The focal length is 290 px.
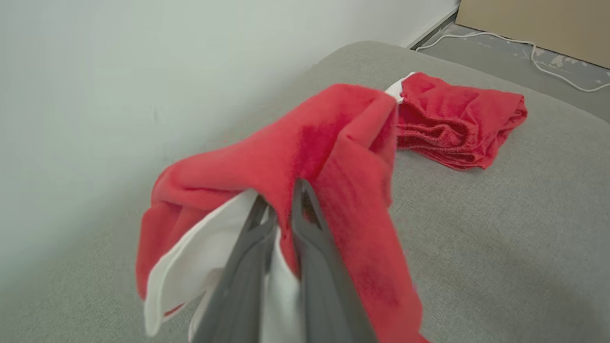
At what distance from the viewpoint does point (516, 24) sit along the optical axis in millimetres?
1178

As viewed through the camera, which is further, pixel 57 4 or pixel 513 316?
pixel 57 4

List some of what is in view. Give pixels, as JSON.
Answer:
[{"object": "bunched red garment", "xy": [342, 148]}]

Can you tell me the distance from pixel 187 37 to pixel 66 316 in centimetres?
41.2

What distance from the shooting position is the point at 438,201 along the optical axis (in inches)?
12.90

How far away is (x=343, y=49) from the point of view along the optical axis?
597 millimetres

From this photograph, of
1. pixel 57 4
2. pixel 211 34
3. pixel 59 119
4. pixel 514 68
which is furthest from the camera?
pixel 514 68

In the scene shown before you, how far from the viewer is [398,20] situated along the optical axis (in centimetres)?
95.5

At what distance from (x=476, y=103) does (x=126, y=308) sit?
0.441 meters

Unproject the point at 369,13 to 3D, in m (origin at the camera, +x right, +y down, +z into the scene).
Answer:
(0.184, -0.452, 0.806)

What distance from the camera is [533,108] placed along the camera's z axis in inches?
17.05

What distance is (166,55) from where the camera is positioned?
1.417 feet

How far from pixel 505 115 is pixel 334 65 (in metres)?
0.299

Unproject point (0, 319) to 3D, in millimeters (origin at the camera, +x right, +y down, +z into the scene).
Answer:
(-331, 163, 274)

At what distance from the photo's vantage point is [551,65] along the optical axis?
3.582ft

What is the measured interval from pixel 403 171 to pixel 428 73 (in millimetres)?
240

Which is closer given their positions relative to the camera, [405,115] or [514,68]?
[405,115]

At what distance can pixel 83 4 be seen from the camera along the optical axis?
0.319 m
